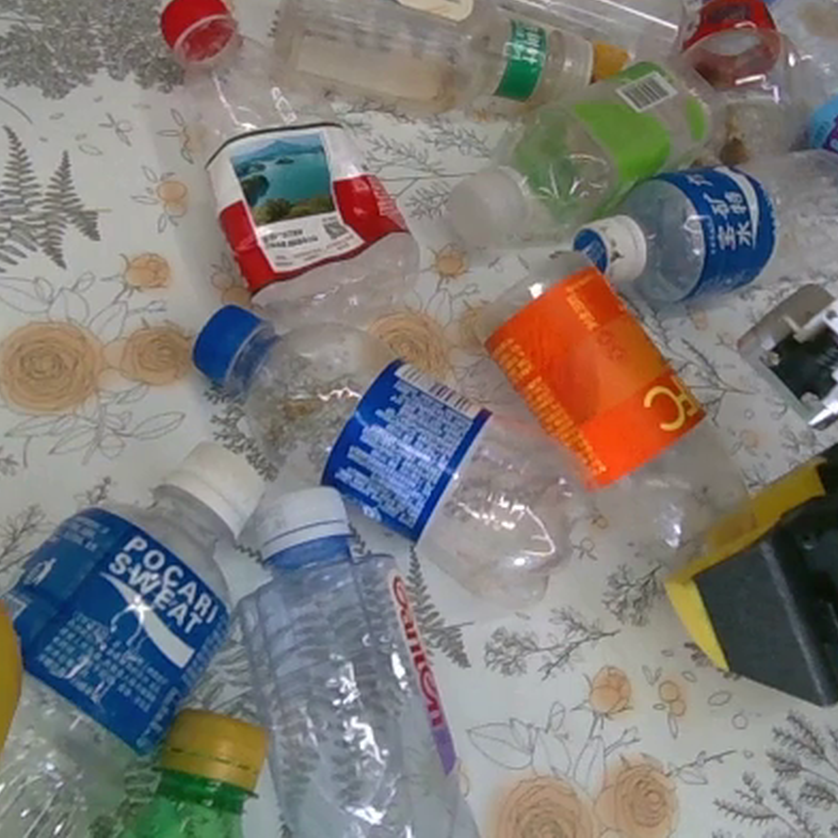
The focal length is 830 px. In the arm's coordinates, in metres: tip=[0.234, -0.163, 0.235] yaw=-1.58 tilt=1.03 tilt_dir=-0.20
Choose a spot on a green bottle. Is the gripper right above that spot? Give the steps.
Green bottle: pixel (203, 777)
Where the gripper would land: (245, 758)
Error right in the image ≈ -0.012 m
Error up in the image ≈ -0.005 m
Image right, in the arm's axes = (cos(yaw), sin(yaw)) = (cos(-1.58), sin(-1.58)) = (-0.009, -1.000)
Image up, in the arm's axes = (-sin(yaw), cos(yaw)) = (1.000, -0.009)
Move = error right × image right + error up × image up = -0.012 × (-0.009, -1.000) + (-0.005) × (1.000, -0.009) = (-0.005, 0.012) m
Goal = tip + move = (0.234, -0.163) + (-0.005, 0.012) = (0.229, -0.151) m
Distance to move = √((-0.005)² + 0.012²) = 0.013 m
Lined up (within 0.02 m)? 0.013 < 0.02, so yes
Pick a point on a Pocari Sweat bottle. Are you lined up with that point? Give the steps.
Pocari Sweat bottle: pixel (118, 625)
Where the gripper would land: (245, 758)
Error right in the image ≈ -0.040 m
Error up in the image ≈ 0.031 m
Image right, in the arm's axes = (cos(yaw), sin(yaw)) = (cos(-1.58), sin(-1.58)) = (-0.009, -1.000)
Image up, in the arm's axes = (-sin(yaw), cos(yaw)) = (1.000, -0.009)
Move = error right × image right + error up × image up = -0.040 × (-0.009, -1.000) + 0.031 × (1.000, -0.009) = (0.031, 0.040) m
Goal = tip + move = (0.234, -0.163) + (0.031, 0.040) = (0.265, -0.123) m
Distance to move = √(0.031² + 0.040²) = 0.051 m
Lined up (within 0.02 m)? 0.051 ≥ 0.02, so no
